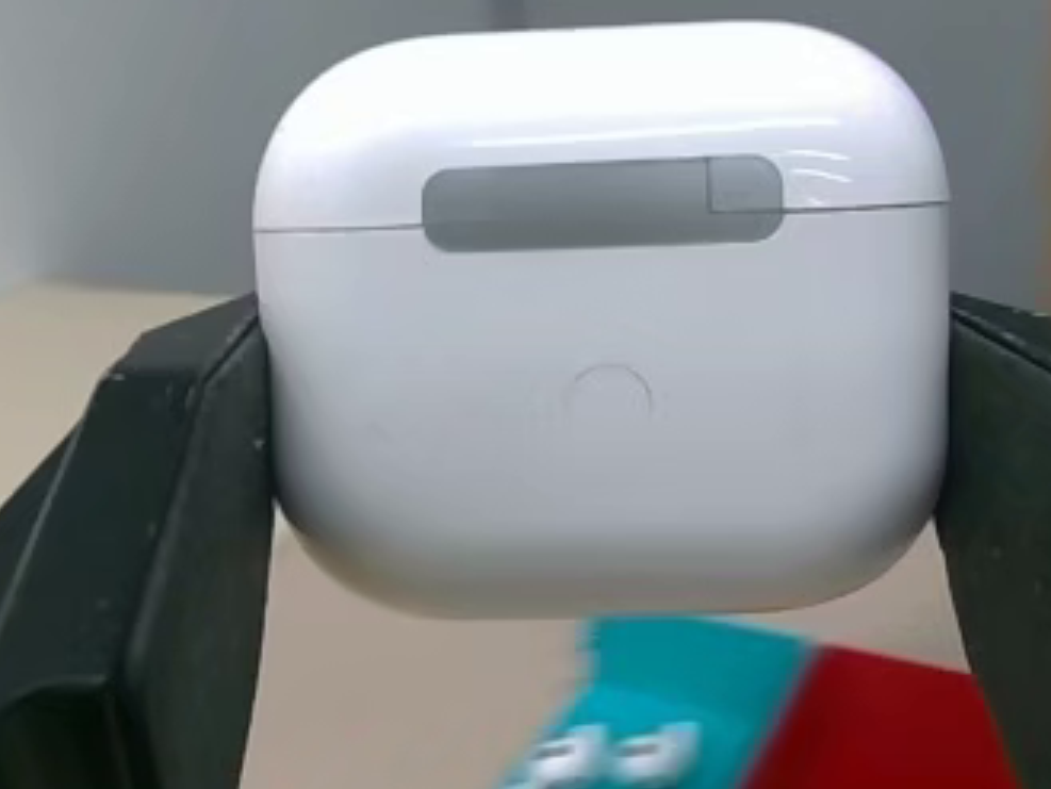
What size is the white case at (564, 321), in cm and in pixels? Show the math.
True size ≈ 4.7 cm
Edges: (265, 331), (942, 310)
Apparent size = √((942 - 265)² + (331 - 310)²) = 677 px
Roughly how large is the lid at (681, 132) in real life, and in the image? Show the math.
True size ≈ 4.5 cm
Edges: (270, 144), (931, 125)
Apparent size = √((931 - 270)² + (144 - 125)²) = 661 px
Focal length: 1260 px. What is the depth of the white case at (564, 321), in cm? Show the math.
Distance = focal length · true size / apparent size = 1260 · 4.7 / 677 = 8.7 cm
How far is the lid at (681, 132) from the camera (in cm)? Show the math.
Distance = focal length · true size / apparent size = 1260 · 4.5 / 661 = 8.6 cm
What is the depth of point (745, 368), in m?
0.087
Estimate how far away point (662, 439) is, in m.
0.088
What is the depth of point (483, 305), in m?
0.088
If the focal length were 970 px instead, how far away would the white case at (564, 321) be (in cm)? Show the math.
Distance = focal length · true size / apparent size = 970 · 4.7 / 677 = 6.7 cm
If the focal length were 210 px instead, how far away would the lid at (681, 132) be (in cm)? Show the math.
Distance = focal length · true size / apparent size = 210 · 4.5 / 661 = 1.4 cm
